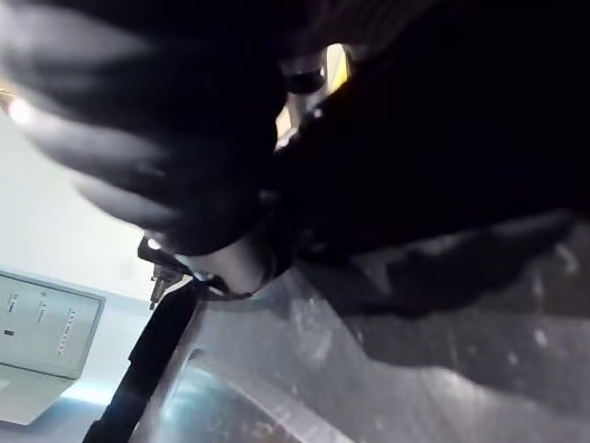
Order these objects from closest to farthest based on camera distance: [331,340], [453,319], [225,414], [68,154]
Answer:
[68,154] → [453,319] → [331,340] → [225,414]

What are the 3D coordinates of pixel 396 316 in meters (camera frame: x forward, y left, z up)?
(0.095, -0.028, -0.026)

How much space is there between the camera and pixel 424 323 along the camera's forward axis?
89 millimetres

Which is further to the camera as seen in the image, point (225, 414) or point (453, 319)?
point (225, 414)

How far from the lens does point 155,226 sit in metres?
0.077

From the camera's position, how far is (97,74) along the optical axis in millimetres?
50

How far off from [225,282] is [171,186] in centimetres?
4.3

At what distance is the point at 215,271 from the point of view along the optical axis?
3.82 inches

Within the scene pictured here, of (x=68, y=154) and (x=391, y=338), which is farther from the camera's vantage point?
(x=391, y=338)

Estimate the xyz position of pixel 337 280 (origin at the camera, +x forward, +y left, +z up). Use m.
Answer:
(0.113, -0.014, -0.019)

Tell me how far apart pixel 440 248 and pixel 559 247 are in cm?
2.5

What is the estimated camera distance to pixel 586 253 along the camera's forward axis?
0.069m

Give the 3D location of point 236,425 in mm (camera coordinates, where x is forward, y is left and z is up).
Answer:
(131, 22, -76)

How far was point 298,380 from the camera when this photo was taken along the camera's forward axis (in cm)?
11.7

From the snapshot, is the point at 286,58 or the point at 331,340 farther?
the point at 331,340

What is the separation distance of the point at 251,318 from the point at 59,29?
121mm

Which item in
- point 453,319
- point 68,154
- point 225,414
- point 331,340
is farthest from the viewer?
point 225,414

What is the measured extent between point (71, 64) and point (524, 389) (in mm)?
97

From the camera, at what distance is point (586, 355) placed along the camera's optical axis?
64 mm

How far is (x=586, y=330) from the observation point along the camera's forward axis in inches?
2.57

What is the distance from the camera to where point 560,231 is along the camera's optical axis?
2.85 inches

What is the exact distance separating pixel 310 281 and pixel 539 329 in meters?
0.068
